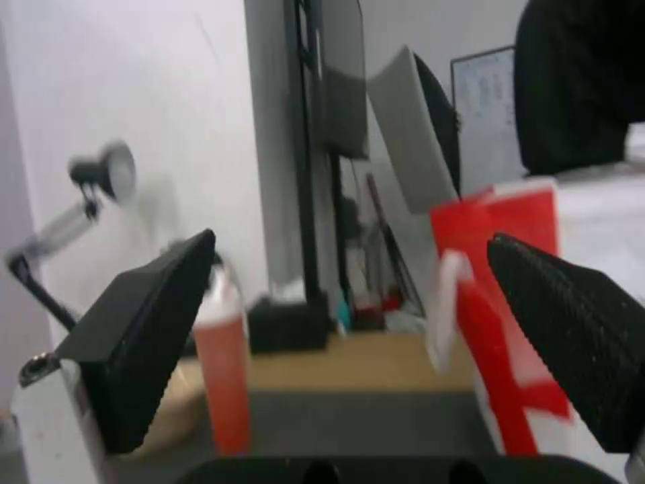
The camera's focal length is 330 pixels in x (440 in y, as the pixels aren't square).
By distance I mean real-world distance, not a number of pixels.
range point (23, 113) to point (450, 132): 1864 millimetres
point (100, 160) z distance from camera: 782 millimetres
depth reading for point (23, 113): 1060 millimetres
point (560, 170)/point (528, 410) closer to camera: point (528, 410)
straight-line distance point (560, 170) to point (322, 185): 805 millimetres
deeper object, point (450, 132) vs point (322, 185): point (450, 132)
